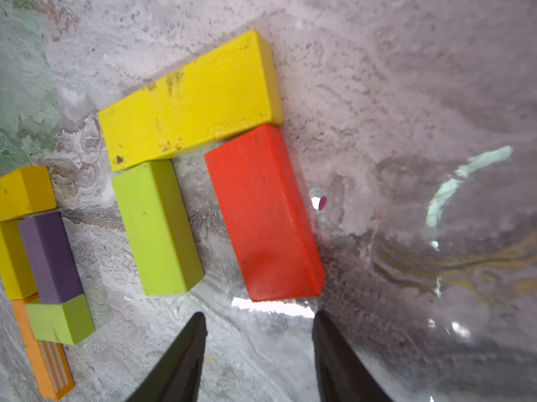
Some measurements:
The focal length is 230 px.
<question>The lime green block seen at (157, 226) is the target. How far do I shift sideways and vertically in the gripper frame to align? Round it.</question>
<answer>In gripper coordinates, pointing the fingers straight at the lime green block seen at (157, 226) calls for a shift of 5 cm to the left and 3 cm up.</answer>
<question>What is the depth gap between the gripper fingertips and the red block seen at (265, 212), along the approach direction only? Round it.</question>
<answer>1 cm.</answer>
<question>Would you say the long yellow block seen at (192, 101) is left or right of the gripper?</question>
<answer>For the long yellow block seen at (192, 101), it's left.</answer>
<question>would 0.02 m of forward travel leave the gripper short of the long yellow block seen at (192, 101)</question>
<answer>yes</answer>
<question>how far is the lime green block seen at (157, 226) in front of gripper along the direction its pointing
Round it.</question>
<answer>The lime green block seen at (157, 226) is 3 cm ahead.</answer>
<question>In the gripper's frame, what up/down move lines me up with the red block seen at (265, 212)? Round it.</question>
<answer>The up/down offset of the red block seen at (265, 212) from the tool axis, in the gripper's own frame, is 5 cm up.</answer>
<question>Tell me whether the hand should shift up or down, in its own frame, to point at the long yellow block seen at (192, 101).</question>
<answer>In gripper coordinates, pointing straight at the long yellow block seen at (192, 101) requires the gripper to move up.</answer>
